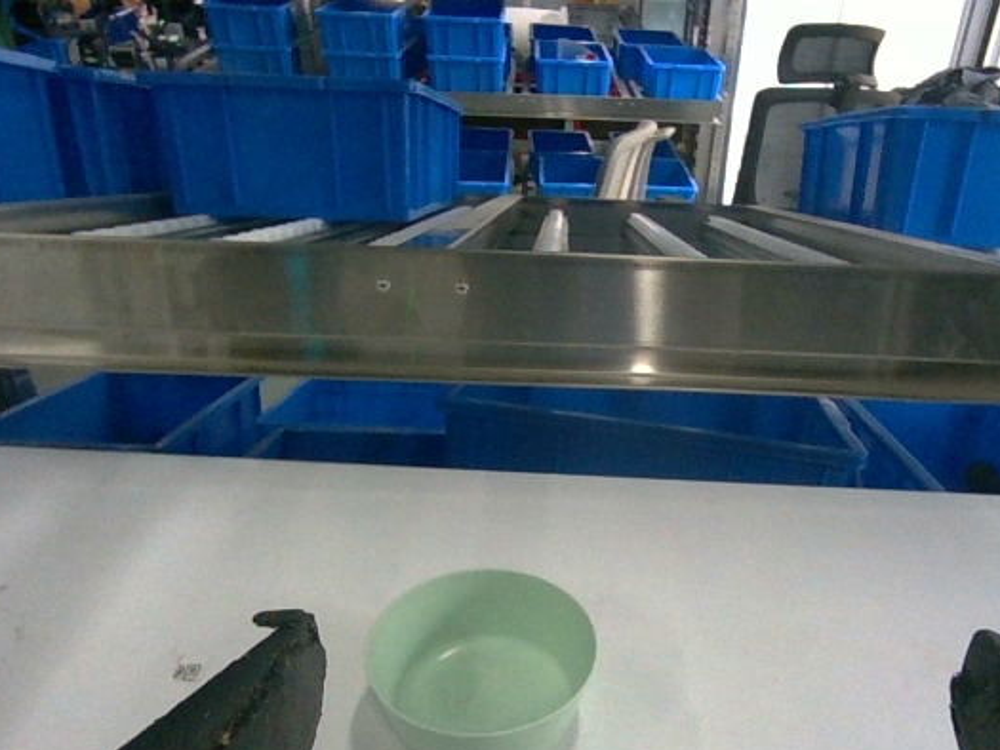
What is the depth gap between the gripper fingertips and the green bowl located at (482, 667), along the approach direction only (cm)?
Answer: 24.4 centimeters.
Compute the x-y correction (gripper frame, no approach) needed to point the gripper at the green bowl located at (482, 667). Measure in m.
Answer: Left 0.063 meters, down 0.244 meters.
